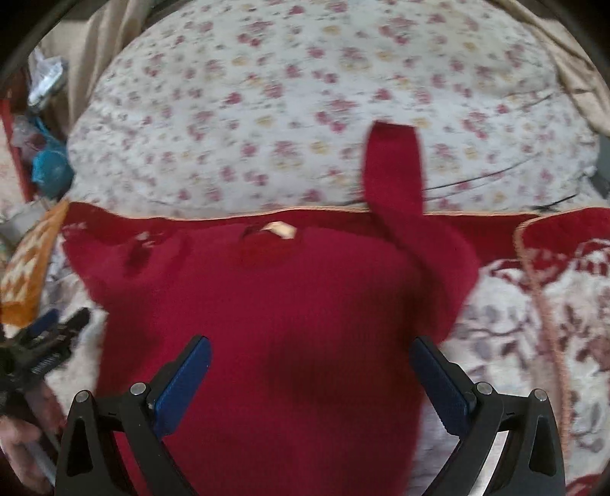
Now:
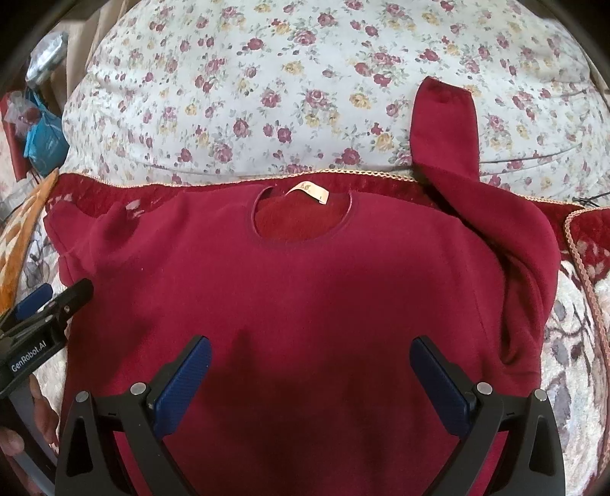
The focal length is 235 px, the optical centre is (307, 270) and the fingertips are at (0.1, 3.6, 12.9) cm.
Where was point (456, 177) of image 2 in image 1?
[397, 212]
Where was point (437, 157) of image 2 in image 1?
[383, 194]
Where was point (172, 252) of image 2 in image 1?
[177, 278]
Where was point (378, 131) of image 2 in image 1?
[335, 173]
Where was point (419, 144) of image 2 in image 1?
[368, 183]
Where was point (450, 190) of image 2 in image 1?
[392, 223]
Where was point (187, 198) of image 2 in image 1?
[188, 234]
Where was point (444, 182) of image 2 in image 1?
[388, 216]
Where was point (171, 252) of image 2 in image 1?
[177, 277]
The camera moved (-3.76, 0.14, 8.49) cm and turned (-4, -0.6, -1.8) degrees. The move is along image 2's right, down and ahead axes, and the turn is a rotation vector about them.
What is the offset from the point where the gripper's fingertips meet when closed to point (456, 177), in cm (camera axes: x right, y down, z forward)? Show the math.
In image 1: (397, 212)
Lens distortion: too large to triangulate
Depth ≈ 19.4 cm
Right of the camera ≈ 15.6 cm
Down from the camera ≈ -9.7 cm
Offset = (right, down, depth) − fingertips = (15.6, -9.7, 19.4) − (0.1, 3.6, 12.9) = (15.5, -13.3, 6.5) cm
If I closed now, would that point be between the fingertips? no
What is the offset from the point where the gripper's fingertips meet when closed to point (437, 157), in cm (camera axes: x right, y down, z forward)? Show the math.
In image 1: (383, 194)
Lens distortion: too large to triangulate
Depth ≈ 23.1 cm
Right of the camera ≈ 15.9 cm
Down from the camera ≈ -13.8 cm
Offset = (right, down, depth) − fingertips = (15.9, -13.8, 23.1) − (0.1, 3.6, 12.9) = (15.8, -17.4, 10.2) cm
If I closed now, would that point be between the fingertips? no
